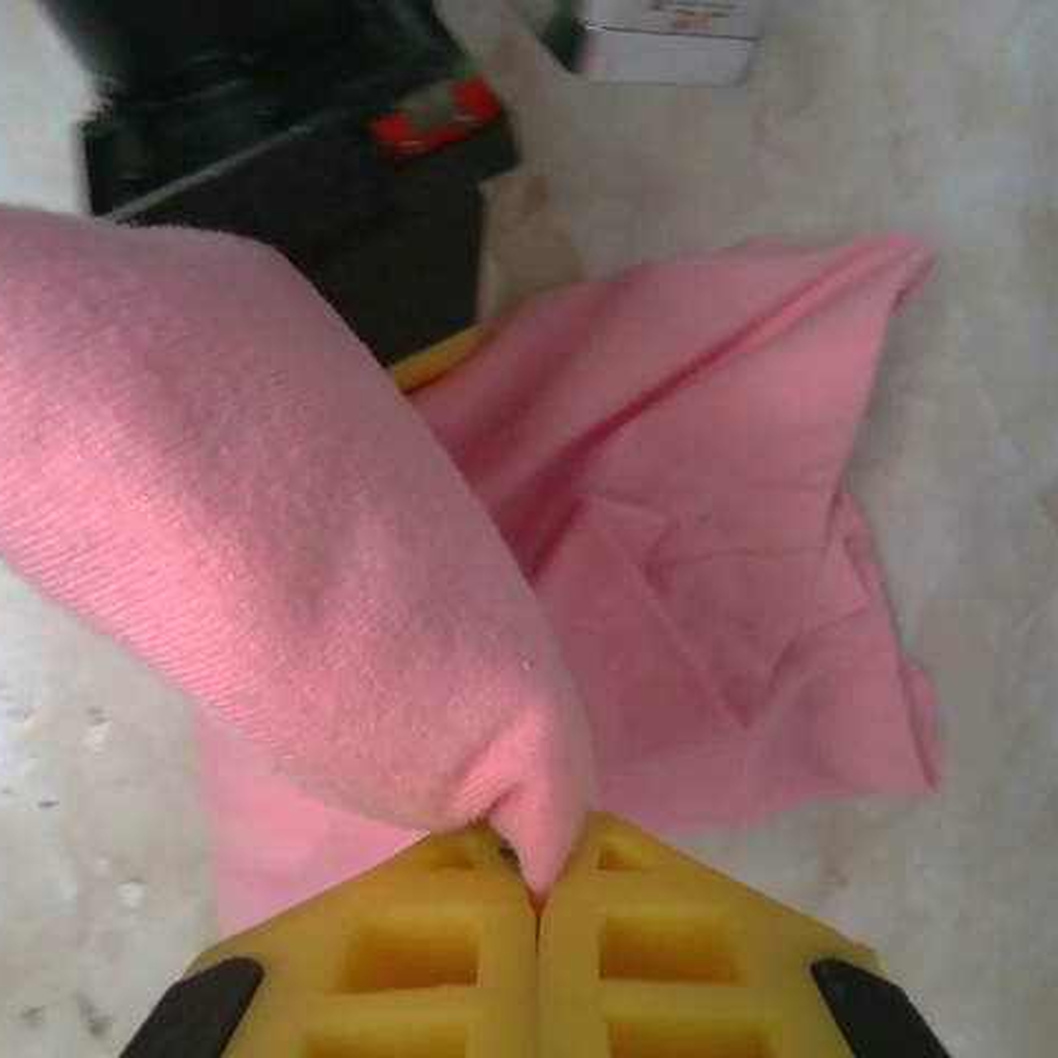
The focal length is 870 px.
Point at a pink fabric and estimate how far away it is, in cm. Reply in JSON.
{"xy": [142, 413], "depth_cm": 6.7}
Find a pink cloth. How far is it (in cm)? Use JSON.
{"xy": [54, 373], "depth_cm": 6.5}
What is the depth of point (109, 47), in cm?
13.5
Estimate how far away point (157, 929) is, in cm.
24.3
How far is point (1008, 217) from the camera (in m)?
0.269
